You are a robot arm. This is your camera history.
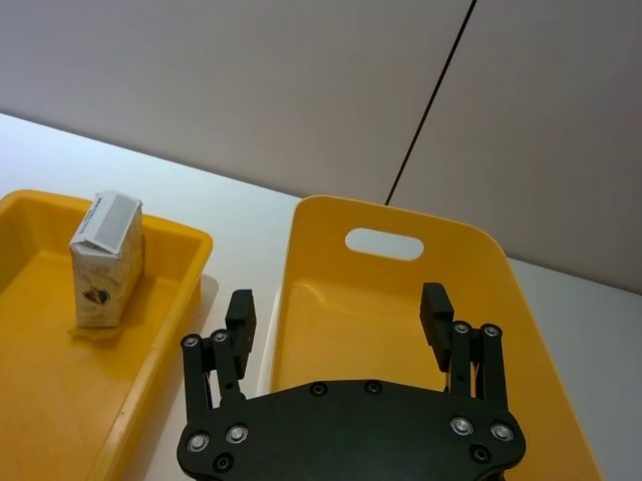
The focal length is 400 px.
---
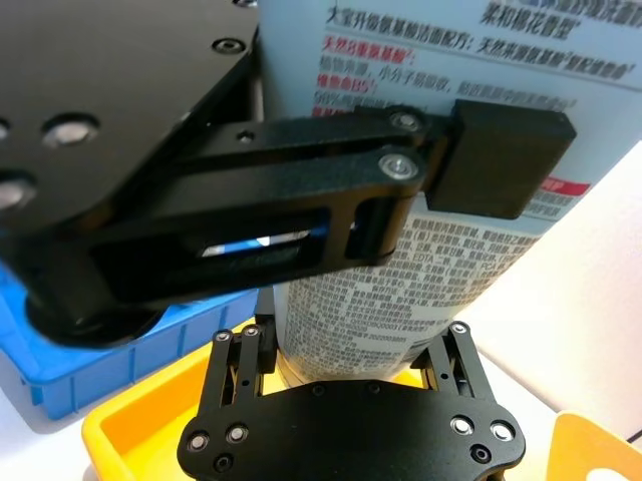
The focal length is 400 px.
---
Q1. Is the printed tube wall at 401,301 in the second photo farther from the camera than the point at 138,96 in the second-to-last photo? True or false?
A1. false

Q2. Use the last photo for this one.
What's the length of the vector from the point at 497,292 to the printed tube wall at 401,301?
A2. 44.8 cm

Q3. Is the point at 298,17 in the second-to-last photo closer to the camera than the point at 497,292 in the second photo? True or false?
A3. true

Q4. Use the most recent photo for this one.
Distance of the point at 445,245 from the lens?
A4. 8.8 cm

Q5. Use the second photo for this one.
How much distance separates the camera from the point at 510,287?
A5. 48.8 cm

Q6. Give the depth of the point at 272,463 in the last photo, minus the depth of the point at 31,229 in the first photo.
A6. -26.1 cm

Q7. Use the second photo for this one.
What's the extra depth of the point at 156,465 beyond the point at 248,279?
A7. 24.3 cm

